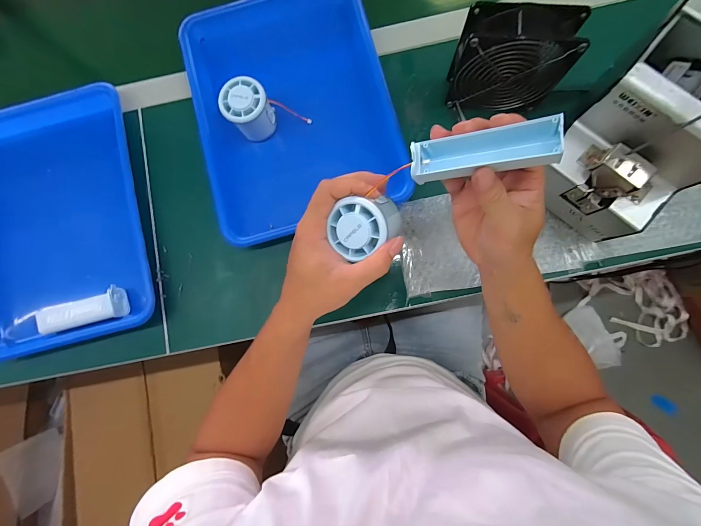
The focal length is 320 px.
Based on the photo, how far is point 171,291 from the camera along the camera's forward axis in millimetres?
433

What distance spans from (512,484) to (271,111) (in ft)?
1.54

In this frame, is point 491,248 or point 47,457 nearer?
point 491,248

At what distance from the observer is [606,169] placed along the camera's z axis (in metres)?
0.31

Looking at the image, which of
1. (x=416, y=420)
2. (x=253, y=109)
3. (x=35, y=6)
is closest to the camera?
(x=416, y=420)

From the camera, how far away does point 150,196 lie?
446 millimetres

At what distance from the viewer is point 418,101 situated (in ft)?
1.43

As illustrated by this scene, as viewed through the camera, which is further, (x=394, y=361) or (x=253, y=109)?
(x=394, y=361)

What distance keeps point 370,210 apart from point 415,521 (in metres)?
0.22

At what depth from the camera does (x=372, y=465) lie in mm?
262

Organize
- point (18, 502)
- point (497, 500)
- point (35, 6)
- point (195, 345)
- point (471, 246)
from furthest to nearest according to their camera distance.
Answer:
point (18, 502), point (35, 6), point (195, 345), point (471, 246), point (497, 500)

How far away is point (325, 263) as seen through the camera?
0.27m

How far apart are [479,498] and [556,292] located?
1062 mm

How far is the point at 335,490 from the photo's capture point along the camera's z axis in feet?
0.80

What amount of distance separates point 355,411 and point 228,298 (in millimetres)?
216

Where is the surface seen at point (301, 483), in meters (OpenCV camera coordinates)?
(-0.039, 0.176, 0.257)

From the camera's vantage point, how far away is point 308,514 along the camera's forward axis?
226mm

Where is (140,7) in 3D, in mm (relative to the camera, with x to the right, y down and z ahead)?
(-607, -741, 928)

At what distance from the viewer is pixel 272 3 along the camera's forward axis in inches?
17.63

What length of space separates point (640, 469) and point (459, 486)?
0.14 metres

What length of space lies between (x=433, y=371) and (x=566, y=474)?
8.09 inches

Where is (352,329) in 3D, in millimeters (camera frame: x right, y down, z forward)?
(3, 123, 598)

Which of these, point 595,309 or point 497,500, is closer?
point 497,500
